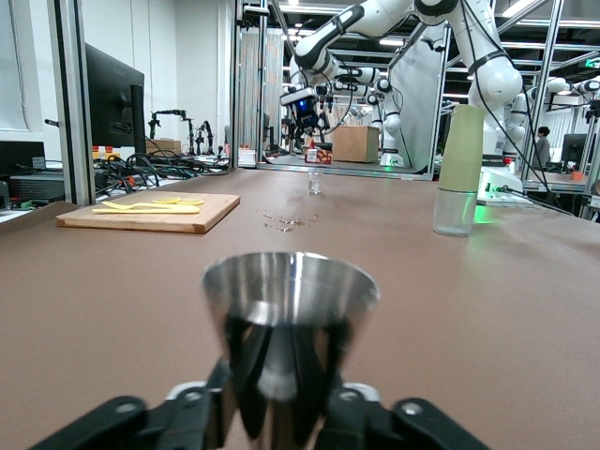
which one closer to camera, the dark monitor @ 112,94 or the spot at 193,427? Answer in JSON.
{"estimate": "spot at 193,427"}
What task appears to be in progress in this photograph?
The robot appears to be handling a metal cup at a table, possibly in order to pour or transfer its contents.
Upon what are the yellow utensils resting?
A wooden board
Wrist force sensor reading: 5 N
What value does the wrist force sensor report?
The wrist force sensor reports a value of 5 N.
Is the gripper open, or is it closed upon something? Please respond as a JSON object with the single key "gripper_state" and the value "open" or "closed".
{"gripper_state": "closed"}
